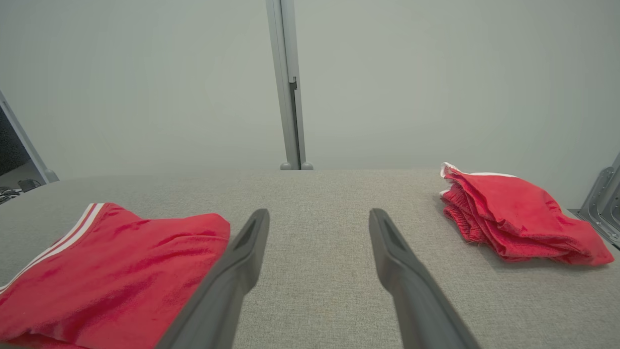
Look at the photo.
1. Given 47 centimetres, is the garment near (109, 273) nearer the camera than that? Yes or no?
Yes.
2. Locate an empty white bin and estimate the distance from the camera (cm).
Can't see any empty white bin.
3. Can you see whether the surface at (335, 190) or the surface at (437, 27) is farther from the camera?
surface at (437, 27)
